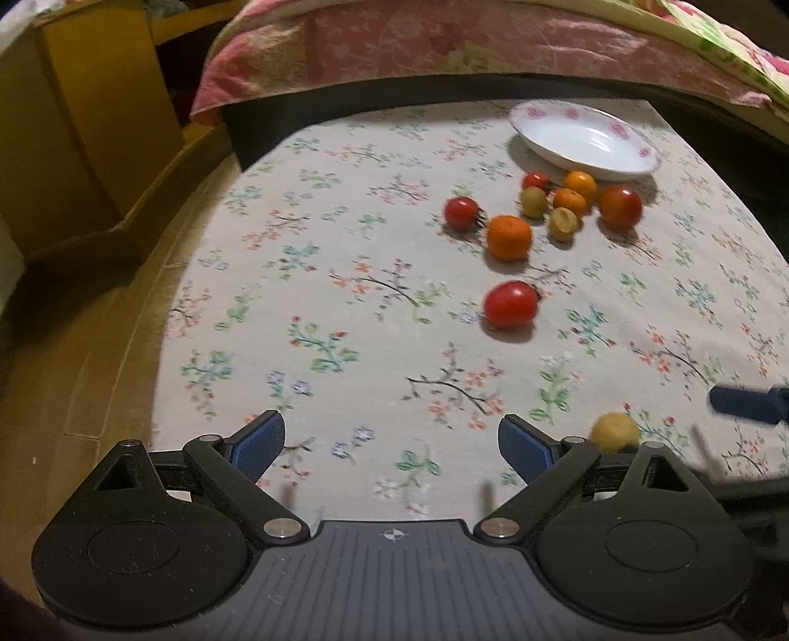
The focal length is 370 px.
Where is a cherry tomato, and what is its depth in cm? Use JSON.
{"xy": [461, 212], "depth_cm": 26.9}
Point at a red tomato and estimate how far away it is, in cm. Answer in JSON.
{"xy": [511, 303], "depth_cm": 21.3}
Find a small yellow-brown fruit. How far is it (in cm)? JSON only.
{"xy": [562, 223], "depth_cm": 26.1}
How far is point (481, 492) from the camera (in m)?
0.172
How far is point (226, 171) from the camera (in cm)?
91.3
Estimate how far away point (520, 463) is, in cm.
11.6
